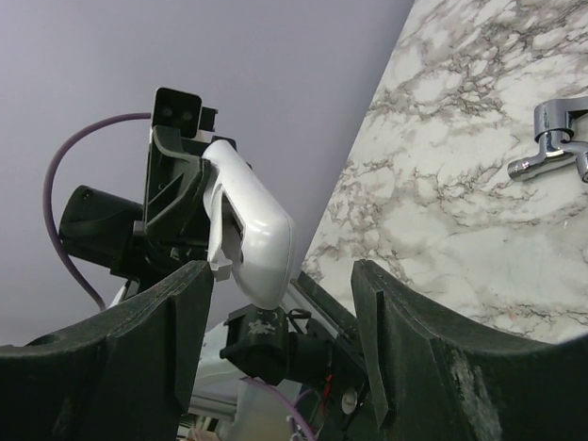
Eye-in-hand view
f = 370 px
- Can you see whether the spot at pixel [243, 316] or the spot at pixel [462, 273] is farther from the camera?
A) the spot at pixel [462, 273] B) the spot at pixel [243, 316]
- B
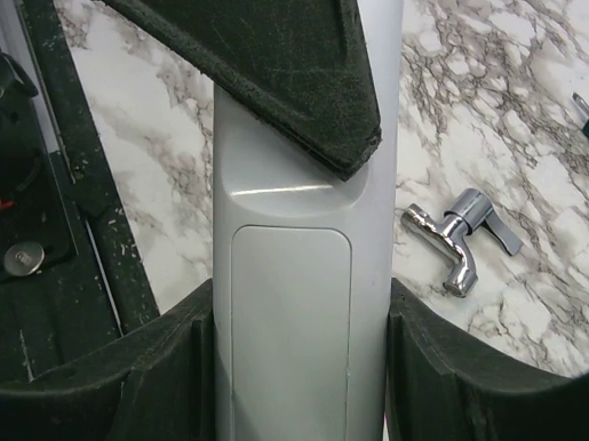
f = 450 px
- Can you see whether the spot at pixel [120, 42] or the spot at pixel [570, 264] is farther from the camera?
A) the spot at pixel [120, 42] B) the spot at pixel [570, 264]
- A
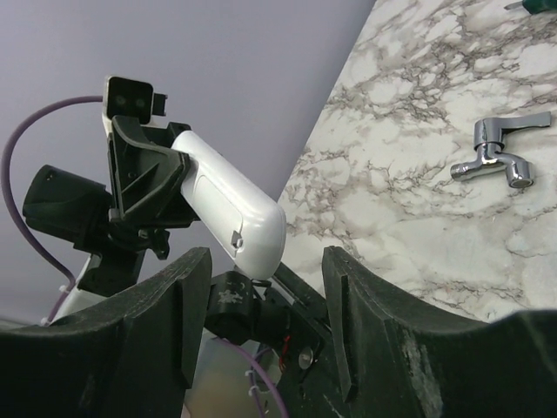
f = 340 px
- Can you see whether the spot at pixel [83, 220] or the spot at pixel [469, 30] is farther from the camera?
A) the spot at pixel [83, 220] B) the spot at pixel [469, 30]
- B
